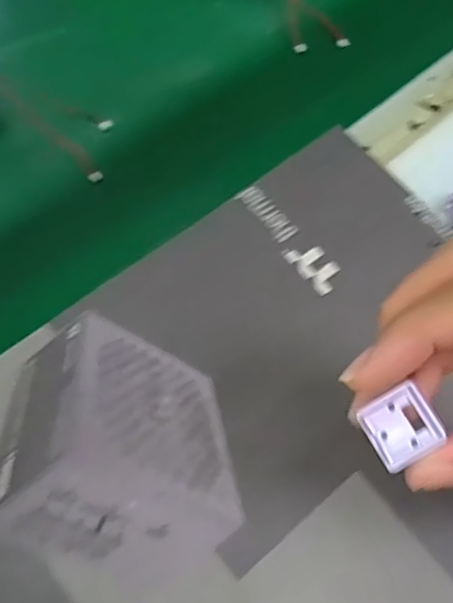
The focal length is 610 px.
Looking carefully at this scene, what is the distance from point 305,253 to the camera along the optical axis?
14.12 inches

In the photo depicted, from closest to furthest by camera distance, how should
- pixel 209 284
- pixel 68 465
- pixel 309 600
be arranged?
1. pixel 309 600
2. pixel 68 465
3. pixel 209 284

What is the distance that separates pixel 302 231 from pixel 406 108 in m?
0.131

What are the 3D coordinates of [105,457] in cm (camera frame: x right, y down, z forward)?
(-6.1, 7.9, 31.9)

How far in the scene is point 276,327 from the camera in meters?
0.344

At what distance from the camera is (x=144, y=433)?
32.2 cm

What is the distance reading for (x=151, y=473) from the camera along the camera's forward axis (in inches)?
12.37

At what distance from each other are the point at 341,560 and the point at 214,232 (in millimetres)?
194

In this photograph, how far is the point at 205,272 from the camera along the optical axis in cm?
36.0

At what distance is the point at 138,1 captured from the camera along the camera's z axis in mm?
500

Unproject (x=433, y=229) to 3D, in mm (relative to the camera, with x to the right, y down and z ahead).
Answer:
(127, -44, 363)

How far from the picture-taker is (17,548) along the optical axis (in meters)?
0.305

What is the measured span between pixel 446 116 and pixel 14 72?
0.339 m

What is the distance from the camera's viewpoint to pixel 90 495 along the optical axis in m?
0.313

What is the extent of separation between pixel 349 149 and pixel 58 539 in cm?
28.1

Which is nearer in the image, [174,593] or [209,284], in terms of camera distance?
[174,593]

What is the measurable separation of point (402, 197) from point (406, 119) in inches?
2.89

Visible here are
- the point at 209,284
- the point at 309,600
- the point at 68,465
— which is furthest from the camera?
the point at 209,284

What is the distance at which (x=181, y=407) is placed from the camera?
1.066 ft

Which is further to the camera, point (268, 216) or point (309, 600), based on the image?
point (268, 216)

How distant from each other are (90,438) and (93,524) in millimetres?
42

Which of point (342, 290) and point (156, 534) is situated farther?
point (342, 290)

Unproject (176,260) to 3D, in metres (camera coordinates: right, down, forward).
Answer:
(-0.029, -0.025, 0.364)
